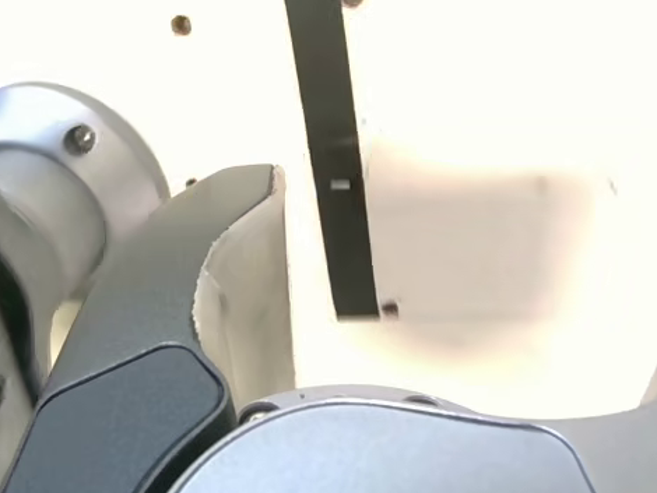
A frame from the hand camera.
Query: Give the depth of the surface at (246, 78) relative to the camera. Use centimeters. Just the number.
Result: 20.6
Query: How far apart, point to point, are the surface at (123, 20) and the surface at (246, 78)? Use centimeters. Just the number.
Result: 5.2
Query: How far back from the lens is the surface at (304, 189)? Use centimeters. Just the number.
Result: 22.8
Query: What is the depth value of the surface at (482, 24)? Use centimeters. Just the number.
Result: 19.0
Query: does the surface at (123, 20) sit further than 26 cm away from the lens
Result: no
Query: Report the depth value at the surface at (341, 88). Use centimeters. Just the number.
Result: 20.5
